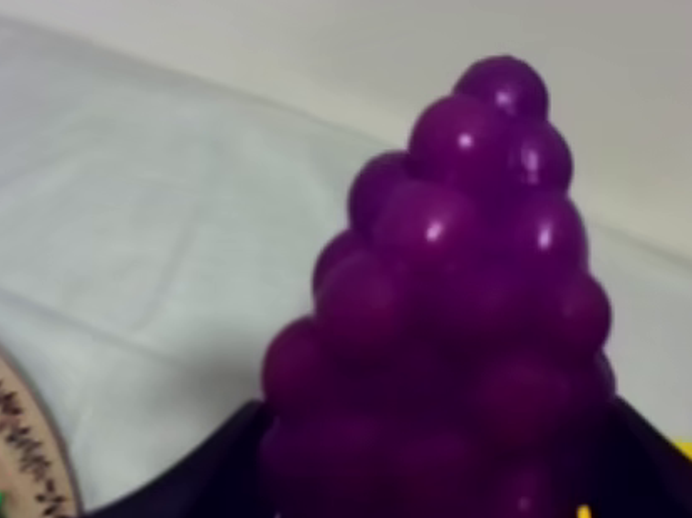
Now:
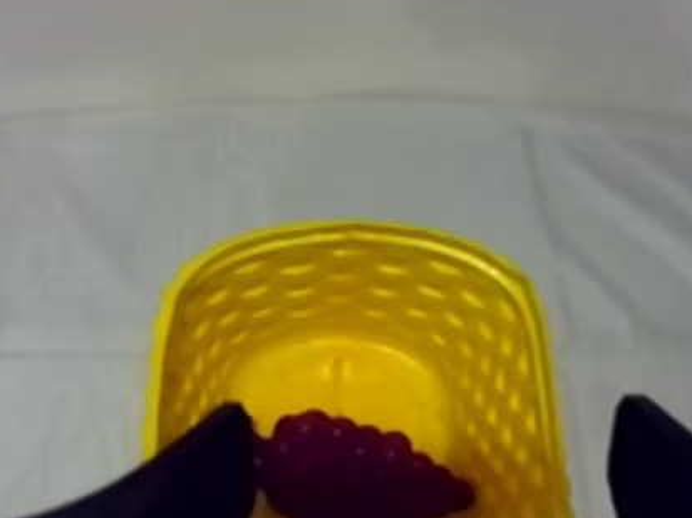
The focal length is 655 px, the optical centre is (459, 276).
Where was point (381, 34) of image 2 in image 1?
out of view
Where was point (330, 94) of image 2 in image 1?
[643, 242]
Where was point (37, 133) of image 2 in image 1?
[337, 156]
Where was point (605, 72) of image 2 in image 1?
out of view
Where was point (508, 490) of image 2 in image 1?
out of view
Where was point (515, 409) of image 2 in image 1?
out of view
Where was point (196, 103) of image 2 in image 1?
hidden
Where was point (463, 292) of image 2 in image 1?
out of view
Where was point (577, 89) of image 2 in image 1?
out of view
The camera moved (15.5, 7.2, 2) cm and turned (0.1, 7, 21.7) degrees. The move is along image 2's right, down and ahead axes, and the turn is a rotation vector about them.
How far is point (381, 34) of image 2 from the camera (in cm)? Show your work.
Match in image 1: out of view, so can't triangulate
Depth ≈ 42.9 cm
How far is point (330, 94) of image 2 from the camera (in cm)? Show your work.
Match in image 1: (643, 242)
Lens distortion: too large to triangulate
Depth ≈ 46.2 cm
